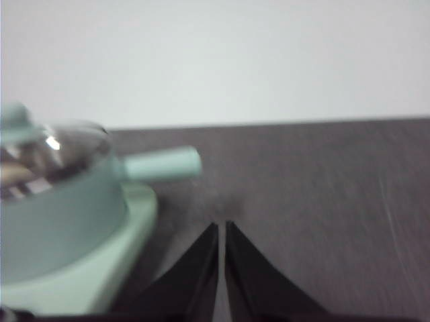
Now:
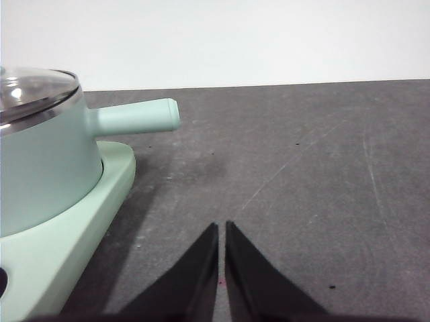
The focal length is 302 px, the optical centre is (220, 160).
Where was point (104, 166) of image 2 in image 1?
[127, 208]
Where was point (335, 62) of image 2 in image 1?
[351, 101]
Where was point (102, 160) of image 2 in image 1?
[125, 203]
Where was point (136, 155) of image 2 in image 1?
[159, 195]
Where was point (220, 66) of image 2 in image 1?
[239, 107]
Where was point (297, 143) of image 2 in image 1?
[313, 183]
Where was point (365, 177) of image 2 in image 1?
[382, 219]
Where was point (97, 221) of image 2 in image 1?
[120, 262]
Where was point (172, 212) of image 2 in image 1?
hidden
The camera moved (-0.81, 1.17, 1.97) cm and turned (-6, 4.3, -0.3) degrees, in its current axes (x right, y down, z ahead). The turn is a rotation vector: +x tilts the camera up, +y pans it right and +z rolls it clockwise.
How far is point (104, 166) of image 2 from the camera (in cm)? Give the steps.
Same point in image 1: (127, 208)
Lens distortion: small
With the camera's turn undone = (127, 208) rotated by (6, -4.3, 0.3) degrees = (103, 176)
Parallax in y = 176 - 166 = 10 px
Pixels from centre = 176 - 160 = 16 px
Depth = (focal length × move down - pixels from centre × move ahead) / parallax = (302 × 1.17 - 16 × 1.97) / 10 = (353.34 - 31.52) / 10 = 321.82 / 10 = 32.2 cm
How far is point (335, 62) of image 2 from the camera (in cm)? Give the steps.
Same point in image 1: (351, 101)
Lens distortion: small
With the camera's turn undone = (351, 101) rotated by (6, -4.3, 0.3) degrees = (328, 70)
Parallax in y = 70 - 62 = 8 px, too small to triangulate
Estimated depth ≈ 64.5 cm
